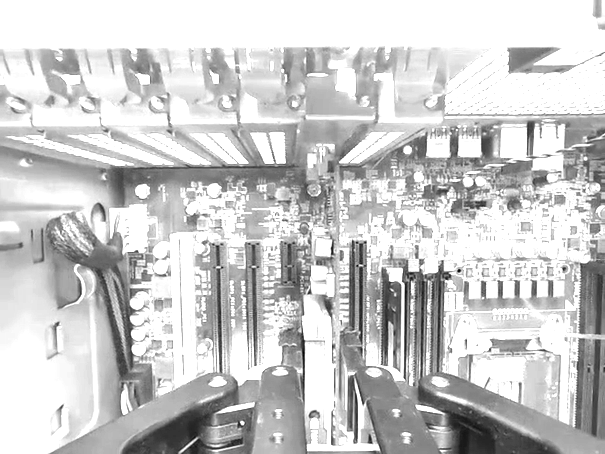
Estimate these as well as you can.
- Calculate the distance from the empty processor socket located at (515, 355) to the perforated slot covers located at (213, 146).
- 21.6 cm or so.
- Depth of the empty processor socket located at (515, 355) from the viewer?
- Somewhere near 22.8 cm.
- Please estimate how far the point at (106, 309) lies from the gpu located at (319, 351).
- Looks like 13.6 cm.
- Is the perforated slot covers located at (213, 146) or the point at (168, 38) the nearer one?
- The point at (168, 38).
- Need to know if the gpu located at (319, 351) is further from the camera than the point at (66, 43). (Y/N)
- Y
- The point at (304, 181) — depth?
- That's 22.1 cm.
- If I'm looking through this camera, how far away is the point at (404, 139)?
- I'd estimate 14.0 cm.
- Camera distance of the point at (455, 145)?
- I'd say 20.9 cm.
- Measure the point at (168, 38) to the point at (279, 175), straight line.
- 15.2 cm or so.
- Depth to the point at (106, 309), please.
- Roughly 20.8 cm from the viewpoint.
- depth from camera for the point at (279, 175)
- Depth: 22.1 cm.
